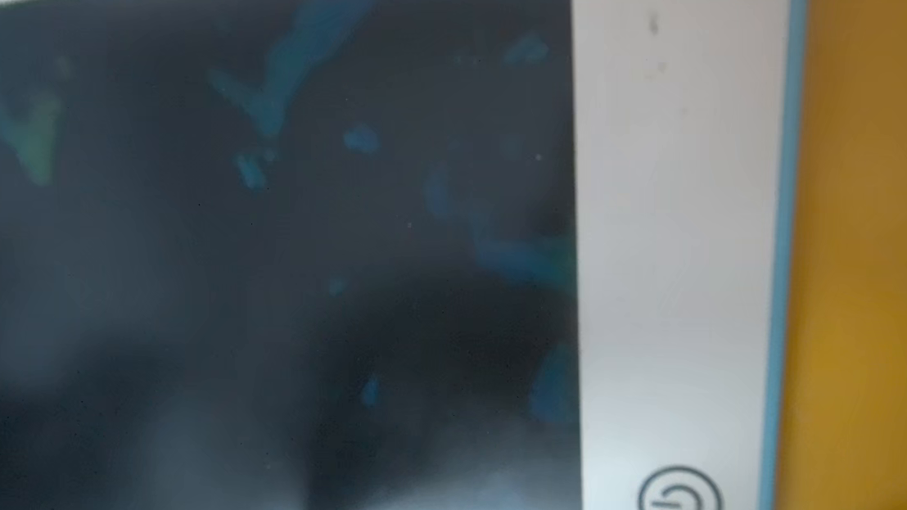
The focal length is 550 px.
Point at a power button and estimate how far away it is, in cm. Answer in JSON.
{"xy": [681, 500], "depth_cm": 8.6}
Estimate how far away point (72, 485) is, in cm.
11.7
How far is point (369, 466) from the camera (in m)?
0.098
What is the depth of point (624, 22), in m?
0.073
